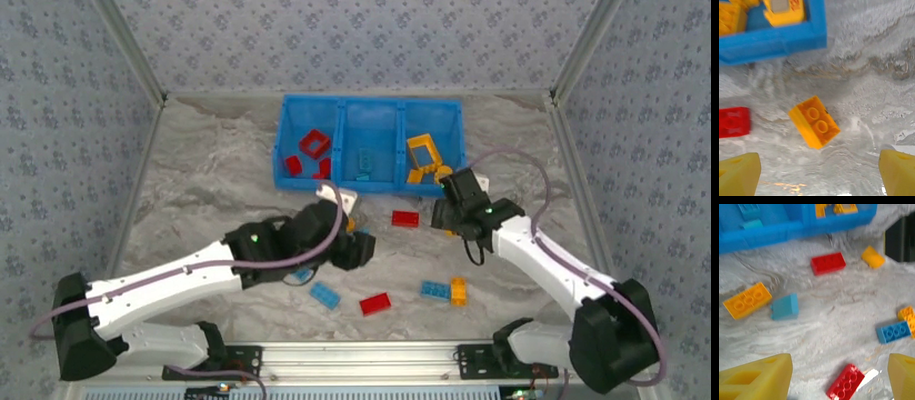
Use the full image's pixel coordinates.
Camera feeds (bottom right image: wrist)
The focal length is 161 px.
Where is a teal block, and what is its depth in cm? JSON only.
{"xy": [784, 307], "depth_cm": 25.0}
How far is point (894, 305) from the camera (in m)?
0.356
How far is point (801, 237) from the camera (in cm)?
30.9
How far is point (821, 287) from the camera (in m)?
0.318
